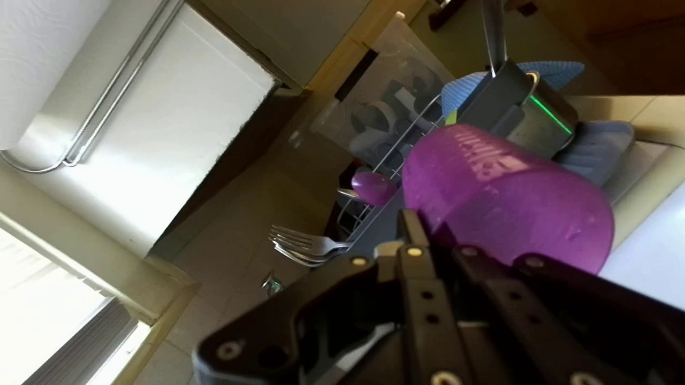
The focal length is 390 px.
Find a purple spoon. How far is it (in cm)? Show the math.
Pixel: (375, 188)
Edge pixels: (357, 172), (387, 200)
Size in the image = √((387 − 357)² + (200 − 172)²) = 41 px
Real size ≈ 4.4 cm
Depth = focal length × real size / size in the image = 390 × 4.4 / 41 = 41.9 cm
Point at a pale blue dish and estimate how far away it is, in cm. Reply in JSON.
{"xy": [559, 75], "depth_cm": 53.8}
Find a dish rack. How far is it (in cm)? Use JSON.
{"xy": [380, 222], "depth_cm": 41.6}
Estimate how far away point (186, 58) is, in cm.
48.9
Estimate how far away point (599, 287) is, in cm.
10.7
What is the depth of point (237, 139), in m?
0.54
